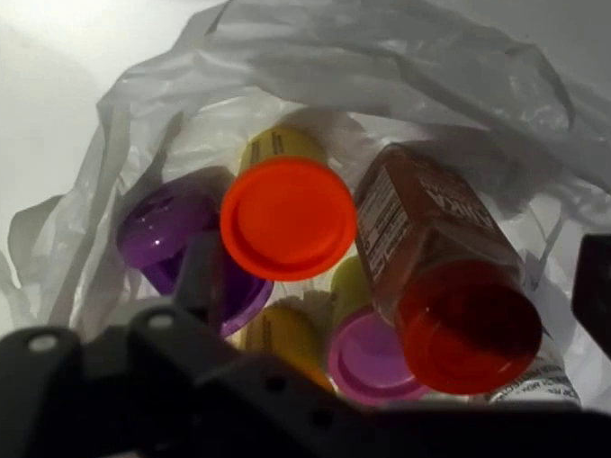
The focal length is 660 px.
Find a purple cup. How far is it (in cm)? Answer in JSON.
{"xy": [372, 376], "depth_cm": 27.9}
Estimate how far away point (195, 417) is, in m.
0.10
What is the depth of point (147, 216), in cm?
26.9
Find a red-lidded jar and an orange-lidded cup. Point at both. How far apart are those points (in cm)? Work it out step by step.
Red-lidded jar: at (440, 257), depth ~ 21.6 cm
Orange-lidded cup: at (288, 205), depth ~ 24.5 cm
Difference in the image plane ~ 5.2 cm
Depth difference = 24.5 - 21.6 = 2.9 cm
Total distance = sqrt(difference in the image plane**2 + depth difference**2) = sqrt(5.2**2 + 2.9**2) = 6.0 cm
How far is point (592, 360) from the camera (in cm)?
30.6
